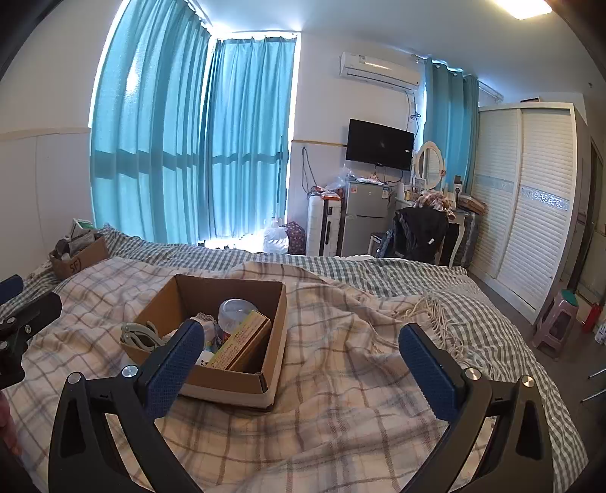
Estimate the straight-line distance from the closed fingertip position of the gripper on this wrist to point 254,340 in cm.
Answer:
18.4

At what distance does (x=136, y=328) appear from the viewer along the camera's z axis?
0.271 metres

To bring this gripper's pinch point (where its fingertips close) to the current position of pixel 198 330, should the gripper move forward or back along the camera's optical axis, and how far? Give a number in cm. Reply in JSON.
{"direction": "back", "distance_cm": 3.1}

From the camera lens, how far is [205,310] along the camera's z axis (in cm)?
42.7

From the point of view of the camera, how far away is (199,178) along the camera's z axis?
2071 millimetres

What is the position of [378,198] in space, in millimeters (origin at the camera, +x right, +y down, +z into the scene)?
(714, -511, 2061)

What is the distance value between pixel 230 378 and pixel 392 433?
193 millimetres

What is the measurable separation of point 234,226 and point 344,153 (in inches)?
54.76

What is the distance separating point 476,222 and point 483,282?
665mm

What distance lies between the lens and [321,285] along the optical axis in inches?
20.11

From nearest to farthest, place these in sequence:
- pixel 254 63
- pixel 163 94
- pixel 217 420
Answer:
pixel 217 420
pixel 163 94
pixel 254 63

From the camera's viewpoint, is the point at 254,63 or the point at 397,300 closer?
the point at 397,300

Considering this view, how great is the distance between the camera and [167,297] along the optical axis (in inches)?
14.69

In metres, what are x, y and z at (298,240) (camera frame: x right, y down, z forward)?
(-0.036, -0.128, 2.224)

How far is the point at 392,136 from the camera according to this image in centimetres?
210.7

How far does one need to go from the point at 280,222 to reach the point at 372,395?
7.271 ft

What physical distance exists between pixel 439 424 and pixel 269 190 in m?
2.398

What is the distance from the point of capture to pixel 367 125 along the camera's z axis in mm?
2067

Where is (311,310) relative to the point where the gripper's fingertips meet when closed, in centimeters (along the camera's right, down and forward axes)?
(1.9, 7.9, 34.3)

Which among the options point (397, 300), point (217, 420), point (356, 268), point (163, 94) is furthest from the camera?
point (163, 94)

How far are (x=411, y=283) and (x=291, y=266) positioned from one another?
33.6cm

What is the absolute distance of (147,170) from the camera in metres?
1.250

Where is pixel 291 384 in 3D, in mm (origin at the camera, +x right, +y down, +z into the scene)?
(-17, 196, 312)

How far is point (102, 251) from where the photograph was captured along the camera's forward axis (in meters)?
0.594

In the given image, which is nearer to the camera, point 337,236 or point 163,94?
point 163,94

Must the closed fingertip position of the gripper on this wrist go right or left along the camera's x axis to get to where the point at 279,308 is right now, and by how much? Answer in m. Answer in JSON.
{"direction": "left", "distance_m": 0.034}

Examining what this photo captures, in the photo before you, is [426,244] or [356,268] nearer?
[356,268]
